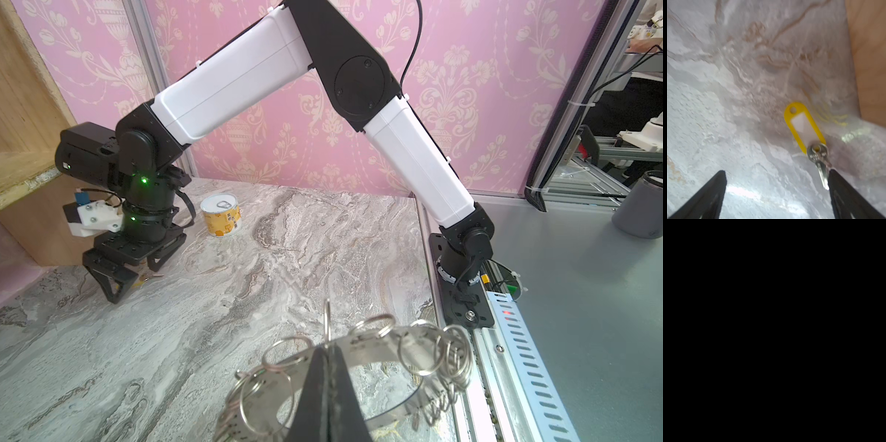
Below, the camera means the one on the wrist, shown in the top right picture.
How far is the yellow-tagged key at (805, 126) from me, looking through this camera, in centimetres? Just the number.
11.0
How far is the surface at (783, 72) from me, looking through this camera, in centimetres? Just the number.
11.4
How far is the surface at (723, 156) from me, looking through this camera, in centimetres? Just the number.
13.5
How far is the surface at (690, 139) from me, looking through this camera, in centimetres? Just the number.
14.5
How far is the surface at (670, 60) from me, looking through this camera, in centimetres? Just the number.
14.8
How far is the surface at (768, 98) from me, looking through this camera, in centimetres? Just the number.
11.9
